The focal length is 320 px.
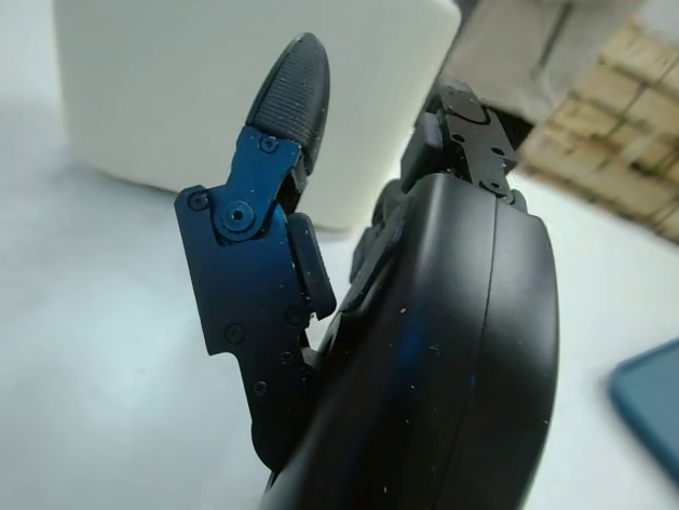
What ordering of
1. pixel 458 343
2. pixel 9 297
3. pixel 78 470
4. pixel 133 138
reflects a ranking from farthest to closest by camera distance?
1. pixel 133 138
2. pixel 9 297
3. pixel 78 470
4. pixel 458 343

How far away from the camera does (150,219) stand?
0.219 meters

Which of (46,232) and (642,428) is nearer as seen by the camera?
(46,232)

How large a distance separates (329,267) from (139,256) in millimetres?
126

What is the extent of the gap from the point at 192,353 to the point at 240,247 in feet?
0.420

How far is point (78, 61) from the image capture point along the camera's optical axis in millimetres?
175

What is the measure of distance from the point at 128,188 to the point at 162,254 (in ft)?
0.222

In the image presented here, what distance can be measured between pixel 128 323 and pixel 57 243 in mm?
72

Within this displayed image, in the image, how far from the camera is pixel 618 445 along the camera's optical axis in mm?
227

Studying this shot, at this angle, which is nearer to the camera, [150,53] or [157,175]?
[150,53]

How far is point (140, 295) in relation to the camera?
0.184m

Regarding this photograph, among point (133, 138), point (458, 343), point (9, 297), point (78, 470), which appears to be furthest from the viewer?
point (133, 138)

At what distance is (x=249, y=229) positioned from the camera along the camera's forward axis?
73 mm

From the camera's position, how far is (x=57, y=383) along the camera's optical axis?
0.478ft

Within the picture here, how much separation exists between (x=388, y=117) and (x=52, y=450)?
0.229 meters

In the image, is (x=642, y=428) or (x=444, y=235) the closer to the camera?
(x=444, y=235)

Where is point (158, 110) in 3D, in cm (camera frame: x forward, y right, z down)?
(19.4, -11.2, -8.9)

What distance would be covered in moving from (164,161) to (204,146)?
32 millimetres

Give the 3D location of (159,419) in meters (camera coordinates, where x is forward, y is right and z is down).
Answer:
(0.150, -0.085, 0.077)

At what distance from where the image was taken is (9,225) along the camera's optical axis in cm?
18.5

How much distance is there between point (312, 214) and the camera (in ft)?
0.782

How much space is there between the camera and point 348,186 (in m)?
0.215

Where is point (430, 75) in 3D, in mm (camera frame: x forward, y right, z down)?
(185, 52, -103)
